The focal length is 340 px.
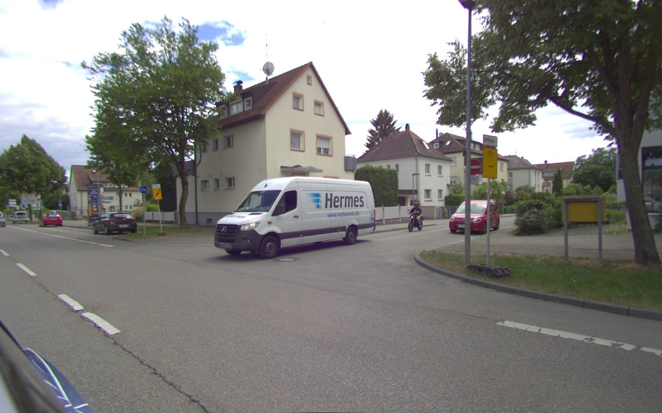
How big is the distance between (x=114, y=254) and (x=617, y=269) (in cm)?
1435

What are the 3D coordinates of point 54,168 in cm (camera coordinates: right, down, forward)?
(-4214, -551, 5346)

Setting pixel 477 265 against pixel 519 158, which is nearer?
pixel 477 265

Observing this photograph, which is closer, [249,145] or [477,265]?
[477,265]

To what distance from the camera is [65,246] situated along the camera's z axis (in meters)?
15.3

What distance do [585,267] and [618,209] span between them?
77.2 ft

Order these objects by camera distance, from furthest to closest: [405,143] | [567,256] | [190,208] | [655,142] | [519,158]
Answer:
1. [519,158]
2. [405,143]
3. [190,208]
4. [655,142]
5. [567,256]

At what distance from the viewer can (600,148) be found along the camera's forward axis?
54.3 metres

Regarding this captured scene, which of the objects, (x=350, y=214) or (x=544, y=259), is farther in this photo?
(x=350, y=214)

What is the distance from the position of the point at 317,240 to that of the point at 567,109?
26.2 ft

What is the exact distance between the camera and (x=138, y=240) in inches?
697

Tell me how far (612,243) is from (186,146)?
64.4 feet

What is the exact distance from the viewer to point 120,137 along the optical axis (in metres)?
18.1

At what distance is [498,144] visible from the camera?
7087mm

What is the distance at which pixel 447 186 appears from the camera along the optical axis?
136ft

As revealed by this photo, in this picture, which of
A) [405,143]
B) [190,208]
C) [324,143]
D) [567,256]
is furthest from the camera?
[405,143]

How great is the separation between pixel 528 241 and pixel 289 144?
48.7ft

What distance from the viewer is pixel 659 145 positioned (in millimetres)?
12646

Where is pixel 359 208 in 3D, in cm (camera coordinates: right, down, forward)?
(140, 12, 1428)

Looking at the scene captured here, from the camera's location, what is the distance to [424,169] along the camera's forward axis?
37073 mm

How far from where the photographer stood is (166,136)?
17743mm

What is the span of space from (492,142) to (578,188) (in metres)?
40.9

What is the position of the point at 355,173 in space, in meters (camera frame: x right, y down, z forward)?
(2.46, -2.55, 28.78)
